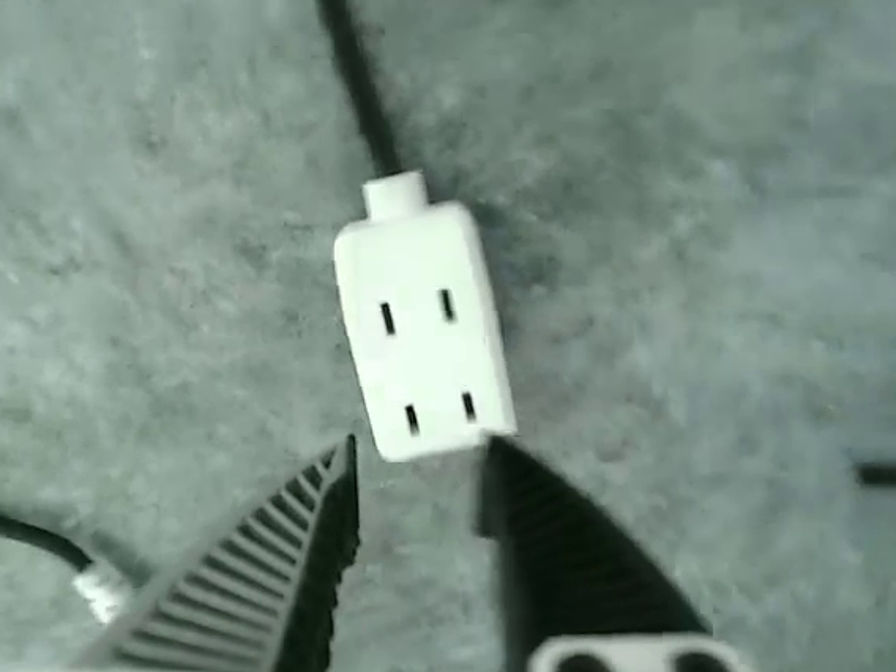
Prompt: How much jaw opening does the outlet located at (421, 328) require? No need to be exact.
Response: 3 centimeters.

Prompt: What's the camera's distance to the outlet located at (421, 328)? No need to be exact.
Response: 14 centimeters.

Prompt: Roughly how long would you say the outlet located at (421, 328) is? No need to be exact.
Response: 5 centimeters.

